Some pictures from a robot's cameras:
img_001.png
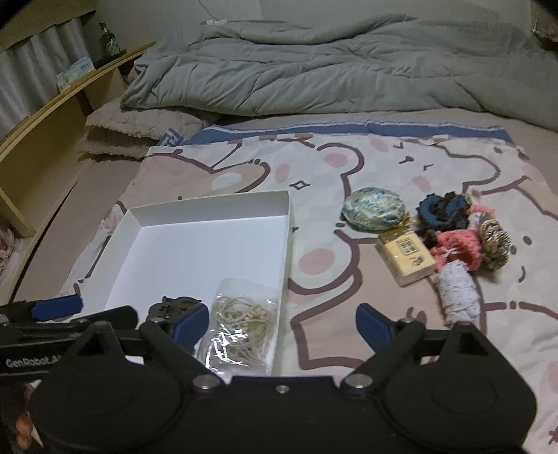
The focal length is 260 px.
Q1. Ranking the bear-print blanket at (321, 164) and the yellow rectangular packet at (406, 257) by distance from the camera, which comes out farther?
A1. bear-print blanket

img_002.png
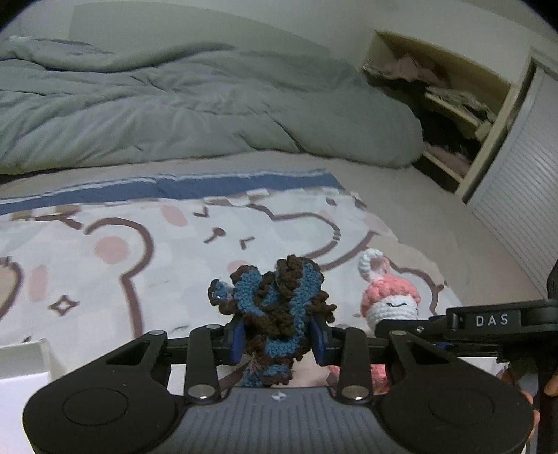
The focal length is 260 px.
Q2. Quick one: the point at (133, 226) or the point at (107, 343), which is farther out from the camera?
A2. point at (133, 226)

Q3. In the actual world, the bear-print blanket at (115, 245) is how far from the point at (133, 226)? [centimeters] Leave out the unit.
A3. 3.8

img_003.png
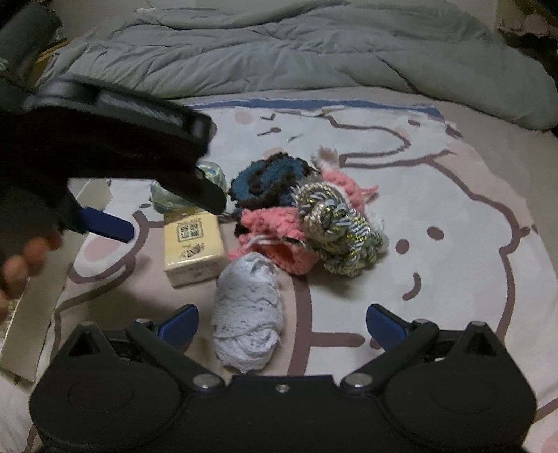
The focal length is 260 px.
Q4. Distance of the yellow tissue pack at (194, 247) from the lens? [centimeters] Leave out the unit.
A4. 20.4

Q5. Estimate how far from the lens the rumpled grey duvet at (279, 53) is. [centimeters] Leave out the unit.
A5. 51.6

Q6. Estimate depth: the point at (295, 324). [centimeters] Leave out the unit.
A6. 18.4

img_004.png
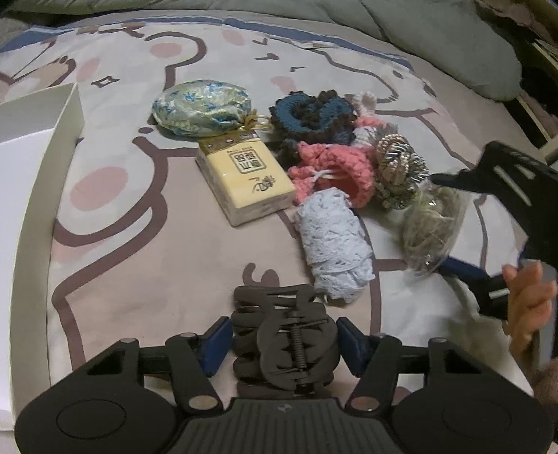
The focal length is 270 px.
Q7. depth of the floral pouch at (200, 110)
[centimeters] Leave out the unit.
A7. 21.5

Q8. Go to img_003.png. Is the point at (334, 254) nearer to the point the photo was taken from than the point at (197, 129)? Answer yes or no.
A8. no

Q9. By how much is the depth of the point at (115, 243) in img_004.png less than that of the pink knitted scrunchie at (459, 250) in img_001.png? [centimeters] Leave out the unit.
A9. 11.8

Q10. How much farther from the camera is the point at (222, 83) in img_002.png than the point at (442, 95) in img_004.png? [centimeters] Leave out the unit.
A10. 7.6

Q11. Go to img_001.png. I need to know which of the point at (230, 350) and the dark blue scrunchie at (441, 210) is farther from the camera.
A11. dark blue scrunchie at (441, 210)

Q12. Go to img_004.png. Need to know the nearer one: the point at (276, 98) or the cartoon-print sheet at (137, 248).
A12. cartoon-print sheet at (137, 248)

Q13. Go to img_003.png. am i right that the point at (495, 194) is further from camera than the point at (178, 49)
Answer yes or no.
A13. no

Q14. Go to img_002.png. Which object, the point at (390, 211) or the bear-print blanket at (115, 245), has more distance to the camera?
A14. point at (390, 211)

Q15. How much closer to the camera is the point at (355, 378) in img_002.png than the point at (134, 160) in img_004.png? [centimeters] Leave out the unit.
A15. 13.7

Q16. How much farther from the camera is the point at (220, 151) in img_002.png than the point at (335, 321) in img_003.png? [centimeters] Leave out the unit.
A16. 35.6

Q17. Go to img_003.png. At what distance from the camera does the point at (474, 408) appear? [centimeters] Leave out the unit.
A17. 3.7

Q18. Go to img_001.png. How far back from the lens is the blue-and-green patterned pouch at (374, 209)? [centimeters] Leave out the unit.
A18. 35.1

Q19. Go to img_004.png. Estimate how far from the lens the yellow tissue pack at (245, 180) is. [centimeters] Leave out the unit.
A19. 19.4

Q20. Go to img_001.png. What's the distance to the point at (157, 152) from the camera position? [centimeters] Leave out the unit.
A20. 56.6

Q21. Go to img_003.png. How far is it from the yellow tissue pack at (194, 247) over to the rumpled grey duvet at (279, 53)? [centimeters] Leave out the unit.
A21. 56.8

